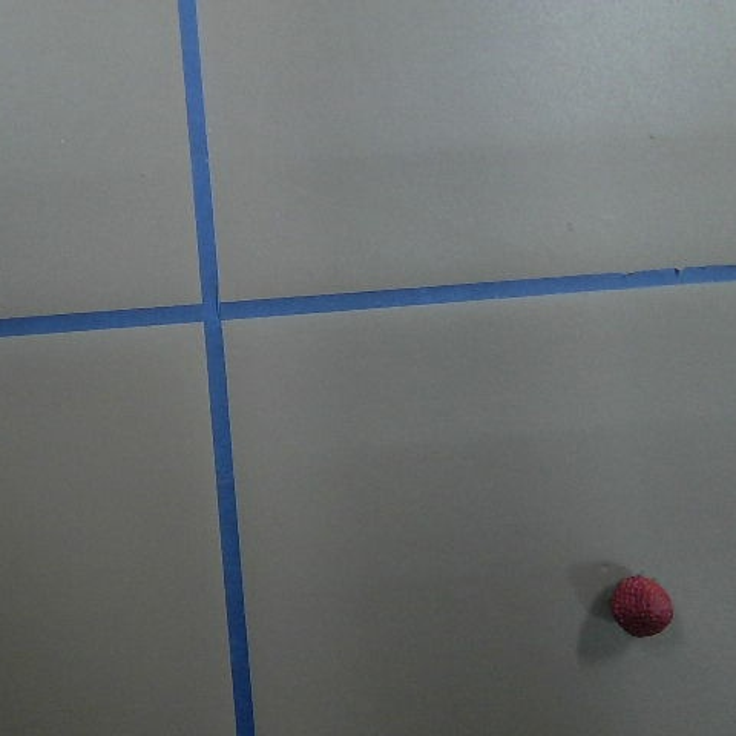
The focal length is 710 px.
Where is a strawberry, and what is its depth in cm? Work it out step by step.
Position in the image: (641, 604)
Edges: (621, 626), (661, 586)
Apparent size = √((661 − 621)² + (626 − 586)²) = 57 px
Real size ≈ 3.0 cm
Depth = focal length × real size ÷ apparent size = 710 × 3.0 ÷ 57 = 37.4 cm
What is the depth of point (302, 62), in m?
0.398
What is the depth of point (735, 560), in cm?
40.0
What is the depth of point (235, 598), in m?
0.384
